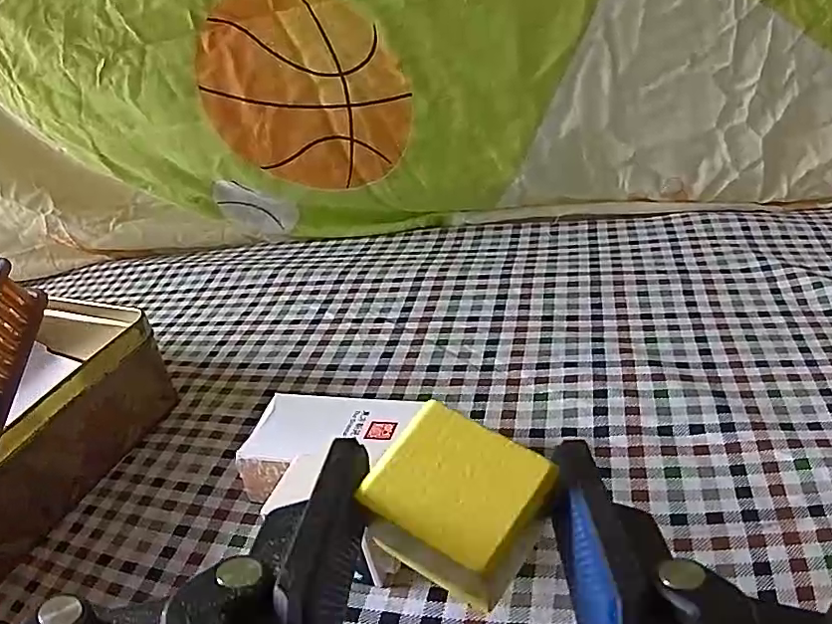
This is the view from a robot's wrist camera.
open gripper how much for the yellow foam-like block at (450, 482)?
about 2.7 cm
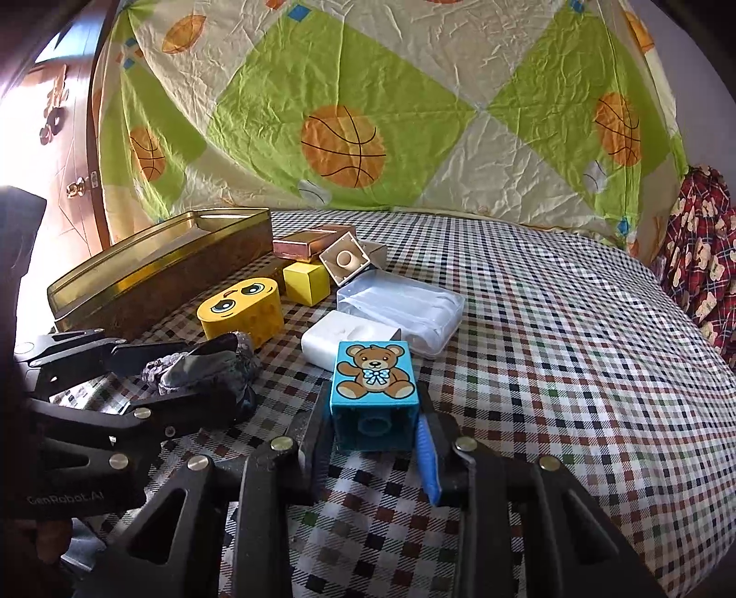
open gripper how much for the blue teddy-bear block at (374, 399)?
about 3.1 cm
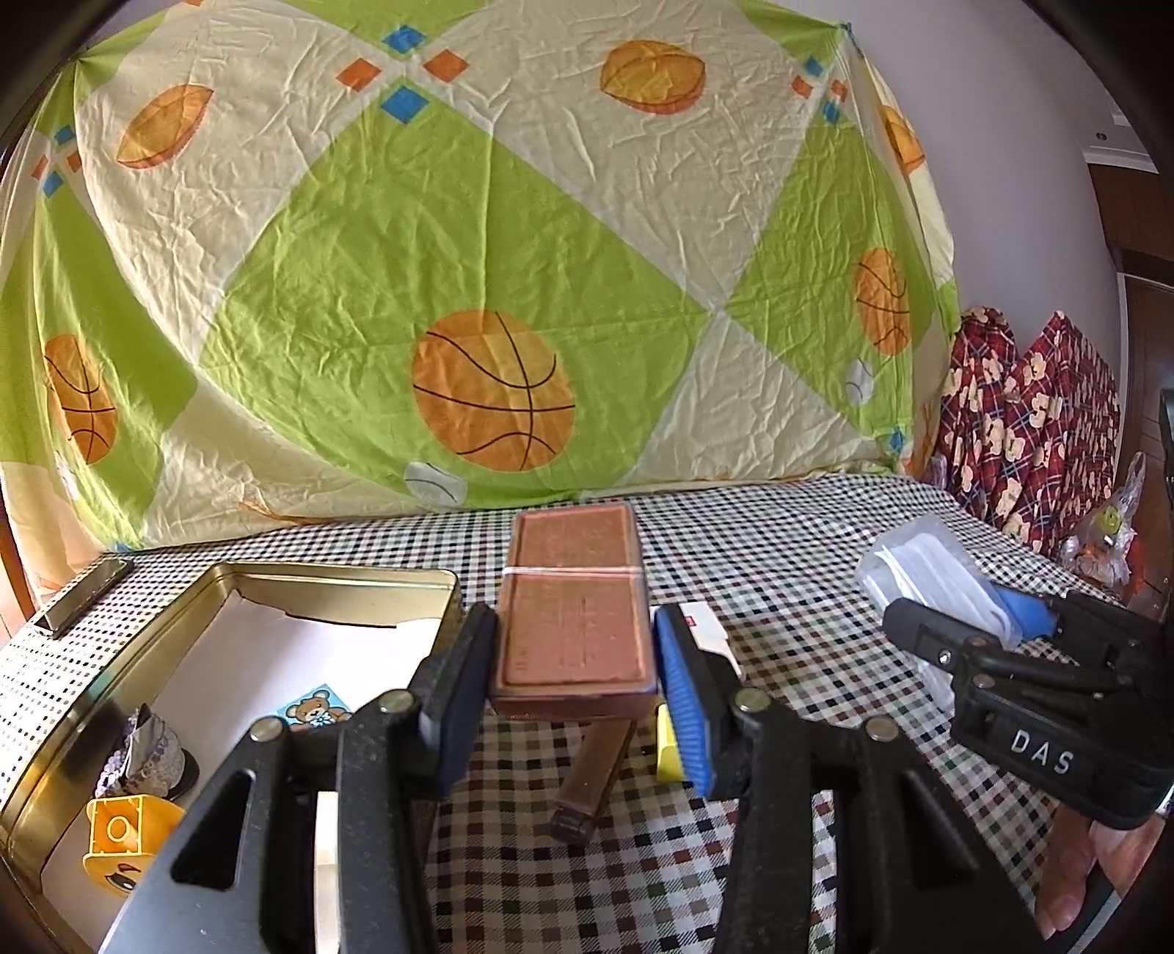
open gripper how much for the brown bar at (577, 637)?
about 4.0 cm
